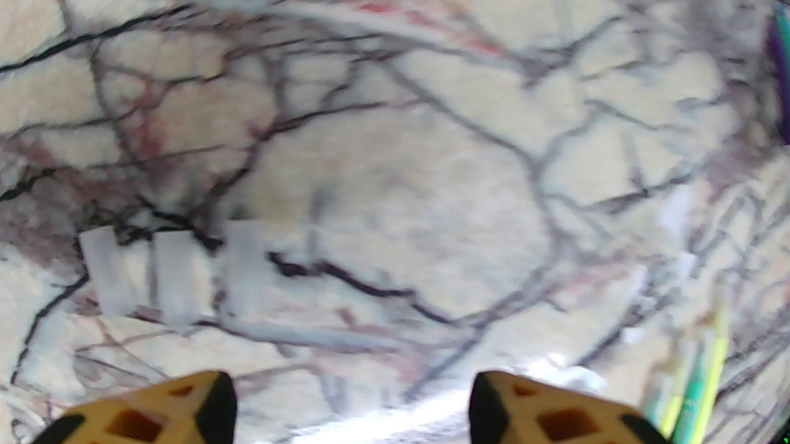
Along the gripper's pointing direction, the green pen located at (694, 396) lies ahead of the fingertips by 0.033 m.
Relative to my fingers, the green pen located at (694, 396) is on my right.
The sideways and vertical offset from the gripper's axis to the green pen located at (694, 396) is 0.227 m right and 0.134 m down.
